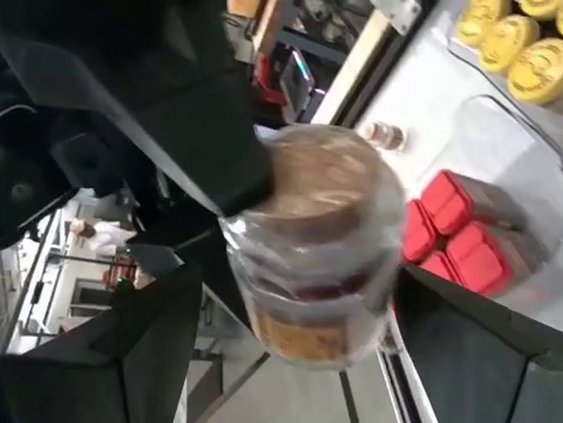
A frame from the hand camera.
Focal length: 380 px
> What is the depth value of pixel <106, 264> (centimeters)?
roughly 411.4 centimeters
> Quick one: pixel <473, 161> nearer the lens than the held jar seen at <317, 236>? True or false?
false
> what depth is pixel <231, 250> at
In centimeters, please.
roughly 8.1 centimeters
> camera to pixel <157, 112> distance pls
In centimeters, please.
roughly 7.3 centimeters
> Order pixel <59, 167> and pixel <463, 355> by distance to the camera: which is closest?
pixel <463, 355>
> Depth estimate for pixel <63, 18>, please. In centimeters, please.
roughly 8.3 centimeters
